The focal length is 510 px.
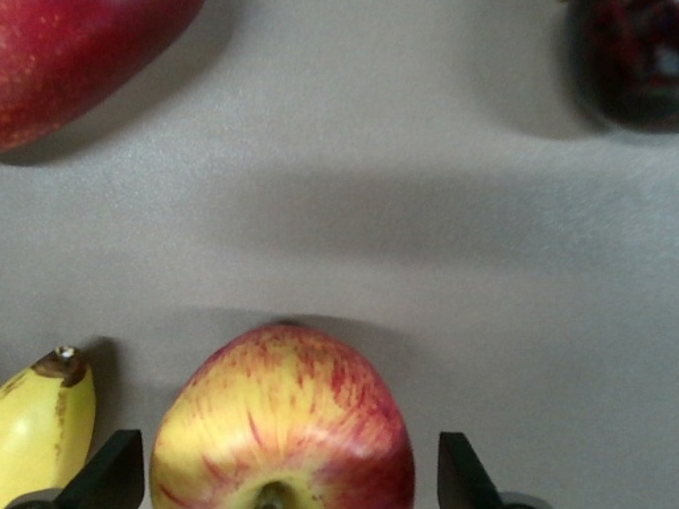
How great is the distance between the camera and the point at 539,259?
0.586 ft

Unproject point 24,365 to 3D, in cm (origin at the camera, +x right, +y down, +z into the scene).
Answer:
(-11.6, 4.1, 18.2)

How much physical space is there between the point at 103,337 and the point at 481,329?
0.135 m

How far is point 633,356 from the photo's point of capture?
0.603 feet

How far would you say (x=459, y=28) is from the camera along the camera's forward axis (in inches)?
6.61

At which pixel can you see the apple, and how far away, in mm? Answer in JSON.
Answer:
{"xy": [280, 459], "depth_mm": 117}

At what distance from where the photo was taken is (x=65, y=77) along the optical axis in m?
0.131

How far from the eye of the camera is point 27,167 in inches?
6.77

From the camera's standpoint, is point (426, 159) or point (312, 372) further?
point (426, 159)

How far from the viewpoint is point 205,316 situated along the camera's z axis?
18.0 centimetres

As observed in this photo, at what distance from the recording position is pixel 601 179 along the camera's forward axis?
0.575ft

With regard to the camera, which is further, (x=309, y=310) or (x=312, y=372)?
(x=309, y=310)

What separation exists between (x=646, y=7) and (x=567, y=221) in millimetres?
71

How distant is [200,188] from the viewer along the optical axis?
0.174m

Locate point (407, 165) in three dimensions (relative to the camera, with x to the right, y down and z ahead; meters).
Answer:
(0.023, -0.030, 0.174)

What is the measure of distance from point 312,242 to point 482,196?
0.060 meters

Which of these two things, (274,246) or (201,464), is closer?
(201,464)

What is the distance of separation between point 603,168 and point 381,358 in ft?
0.326
